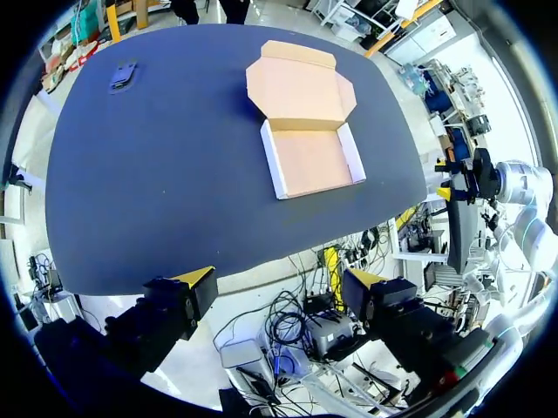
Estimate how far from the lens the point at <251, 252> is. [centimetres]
Approximately 30.5 centimetres

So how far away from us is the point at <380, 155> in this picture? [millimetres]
Approximately 461 millimetres

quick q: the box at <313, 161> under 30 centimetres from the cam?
No

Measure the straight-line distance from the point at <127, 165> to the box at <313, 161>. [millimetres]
Approximately 364 millimetres

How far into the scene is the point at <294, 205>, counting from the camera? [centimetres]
Approximately 34.3 centimetres

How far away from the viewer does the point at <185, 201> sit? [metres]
Approximately 0.275 metres

